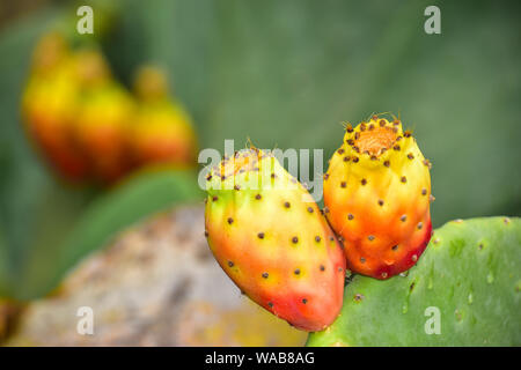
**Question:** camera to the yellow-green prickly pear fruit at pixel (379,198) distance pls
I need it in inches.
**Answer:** approximately 16.8 inches

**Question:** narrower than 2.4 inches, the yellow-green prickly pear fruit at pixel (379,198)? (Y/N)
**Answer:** Y

